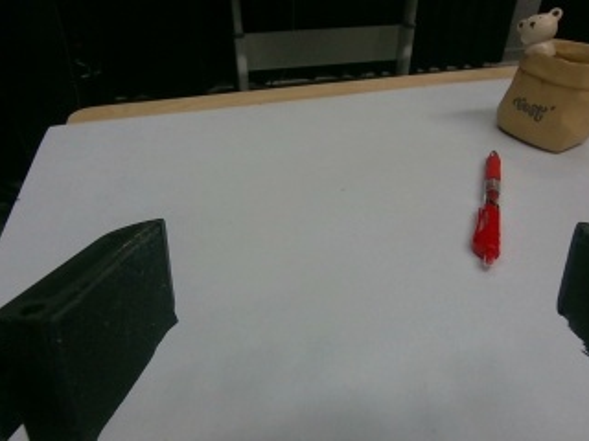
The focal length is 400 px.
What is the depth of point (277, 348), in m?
0.191
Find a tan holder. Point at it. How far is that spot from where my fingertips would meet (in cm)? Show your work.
Where the fingertips would meet: pixel (361, 247), depth ≈ 11.4 cm
Tan holder: pixel (560, 96), depth ≈ 33.2 cm
Ahead = object depth - fingertip depth = 33.2 - 11.4 = 21.8 cm
Right of the fingertips ≈ 18.5 cm
Down from the fingertips ≈ -11.2 cm
Straight-line distance = √(ahead² + right² + down²) = √(21.8² + 18.5² + (-11.2)²) = 30.7 cm
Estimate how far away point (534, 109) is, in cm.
34.9
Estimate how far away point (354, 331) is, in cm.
19.9
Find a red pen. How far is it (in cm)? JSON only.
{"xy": [488, 206], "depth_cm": 27.1}
